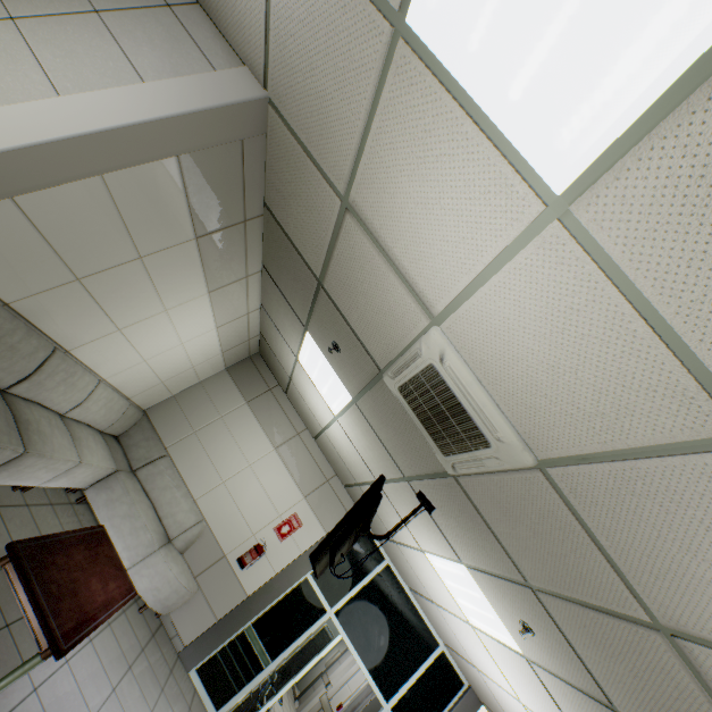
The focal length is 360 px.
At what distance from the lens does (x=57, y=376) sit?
11.6ft

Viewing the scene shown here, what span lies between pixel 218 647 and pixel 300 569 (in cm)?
151

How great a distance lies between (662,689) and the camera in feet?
7.02

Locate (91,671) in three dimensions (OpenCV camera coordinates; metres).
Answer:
(-2.42, 2.88, 3.31)

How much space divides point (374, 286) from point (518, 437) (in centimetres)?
135

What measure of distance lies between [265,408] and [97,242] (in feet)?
14.5

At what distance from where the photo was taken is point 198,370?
6.11 meters

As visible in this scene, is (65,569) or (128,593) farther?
(128,593)

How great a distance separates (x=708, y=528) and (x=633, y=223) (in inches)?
49.4

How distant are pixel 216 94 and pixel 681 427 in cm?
311

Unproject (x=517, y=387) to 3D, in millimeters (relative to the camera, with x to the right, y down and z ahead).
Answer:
(853, 168, 1927)

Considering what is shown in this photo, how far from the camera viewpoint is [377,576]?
629cm

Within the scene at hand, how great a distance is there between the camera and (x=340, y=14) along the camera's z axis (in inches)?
67.0

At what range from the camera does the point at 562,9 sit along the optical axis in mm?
1058

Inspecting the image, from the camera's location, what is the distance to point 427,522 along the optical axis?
400cm

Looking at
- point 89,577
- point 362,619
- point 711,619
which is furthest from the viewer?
point 362,619

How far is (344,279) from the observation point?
2893 mm

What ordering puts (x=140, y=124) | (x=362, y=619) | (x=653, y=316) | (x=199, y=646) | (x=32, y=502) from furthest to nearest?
(x=362, y=619) > (x=199, y=646) > (x=32, y=502) > (x=140, y=124) > (x=653, y=316)

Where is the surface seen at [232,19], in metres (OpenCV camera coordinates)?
(-0.83, -2.26, 2.44)

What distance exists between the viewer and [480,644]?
451 cm

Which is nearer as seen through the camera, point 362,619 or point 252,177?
point 252,177

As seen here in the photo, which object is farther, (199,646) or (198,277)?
(199,646)

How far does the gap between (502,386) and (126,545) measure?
17.3 ft
